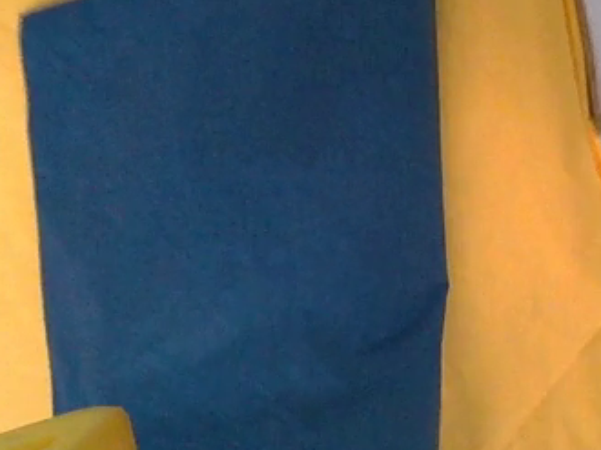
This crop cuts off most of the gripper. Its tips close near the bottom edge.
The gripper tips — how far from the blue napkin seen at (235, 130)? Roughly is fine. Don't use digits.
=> ten centimetres
